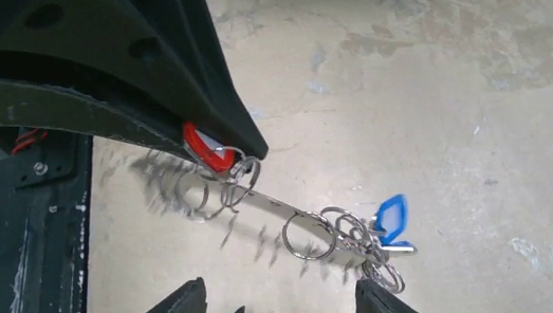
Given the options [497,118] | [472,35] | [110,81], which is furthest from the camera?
[472,35]

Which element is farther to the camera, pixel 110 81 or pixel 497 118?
pixel 497 118

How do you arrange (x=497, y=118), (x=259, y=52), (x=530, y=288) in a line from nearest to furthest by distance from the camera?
(x=530, y=288) → (x=497, y=118) → (x=259, y=52)

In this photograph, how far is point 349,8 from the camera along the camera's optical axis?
52.5cm

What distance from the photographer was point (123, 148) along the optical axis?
493mm

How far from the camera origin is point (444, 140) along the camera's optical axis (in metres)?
0.41

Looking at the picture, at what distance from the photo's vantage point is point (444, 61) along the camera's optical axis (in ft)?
1.50

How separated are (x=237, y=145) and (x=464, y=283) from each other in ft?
0.84

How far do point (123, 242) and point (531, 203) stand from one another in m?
0.36

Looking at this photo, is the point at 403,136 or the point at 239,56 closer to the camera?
the point at 403,136

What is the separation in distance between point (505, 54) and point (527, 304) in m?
0.24

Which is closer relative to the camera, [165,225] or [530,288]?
[530,288]

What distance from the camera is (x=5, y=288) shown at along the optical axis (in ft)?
1.40

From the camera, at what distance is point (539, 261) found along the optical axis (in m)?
0.34

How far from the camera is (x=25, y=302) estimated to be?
41.5 cm

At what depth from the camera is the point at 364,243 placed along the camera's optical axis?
14.51 inches

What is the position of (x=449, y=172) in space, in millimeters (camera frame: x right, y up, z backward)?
(151, -15, -395)

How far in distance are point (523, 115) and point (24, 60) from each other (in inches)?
16.07

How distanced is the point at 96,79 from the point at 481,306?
1.036 ft

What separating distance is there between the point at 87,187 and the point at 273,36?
0.26 meters

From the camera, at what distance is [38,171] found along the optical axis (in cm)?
48.6

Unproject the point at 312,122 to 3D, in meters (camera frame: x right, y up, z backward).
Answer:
(0.036, 0.033, -0.456)

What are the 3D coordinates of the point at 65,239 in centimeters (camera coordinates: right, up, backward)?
(-20.6, -8.1, -44.6)
